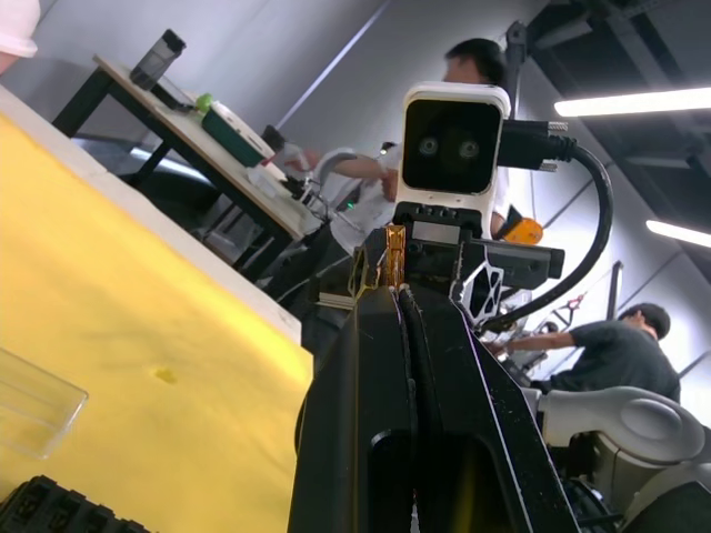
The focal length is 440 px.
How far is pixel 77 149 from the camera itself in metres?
0.638

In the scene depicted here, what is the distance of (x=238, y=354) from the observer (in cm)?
49.4

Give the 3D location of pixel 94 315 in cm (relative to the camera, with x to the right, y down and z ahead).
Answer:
(-21.9, 4.2, 37.0)

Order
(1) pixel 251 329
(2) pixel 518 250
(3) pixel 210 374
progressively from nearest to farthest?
(2) pixel 518 250 < (3) pixel 210 374 < (1) pixel 251 329

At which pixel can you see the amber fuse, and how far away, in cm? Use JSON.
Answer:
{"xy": [391, 257], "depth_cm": 11.2}

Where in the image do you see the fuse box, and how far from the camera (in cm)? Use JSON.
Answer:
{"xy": [67, 513], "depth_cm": 19.6}

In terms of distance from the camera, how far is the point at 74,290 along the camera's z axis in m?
0.381

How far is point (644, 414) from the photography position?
32.0 centimetres

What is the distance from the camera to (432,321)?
7.3cm

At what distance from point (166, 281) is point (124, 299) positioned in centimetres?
9.1

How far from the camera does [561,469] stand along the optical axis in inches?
13.66

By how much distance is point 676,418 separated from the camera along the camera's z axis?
31.2 centimetres

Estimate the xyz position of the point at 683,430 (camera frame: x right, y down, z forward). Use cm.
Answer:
(23.5, 11.6, 30.5)

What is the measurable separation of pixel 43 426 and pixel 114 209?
38.5 centimetres

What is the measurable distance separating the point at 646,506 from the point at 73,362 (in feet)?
1.317

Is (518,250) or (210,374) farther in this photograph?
(210,374)

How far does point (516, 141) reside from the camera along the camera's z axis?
197 mm

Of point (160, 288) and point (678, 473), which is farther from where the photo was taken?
point (160, 288)

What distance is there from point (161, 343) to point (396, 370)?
39.0 centimetres
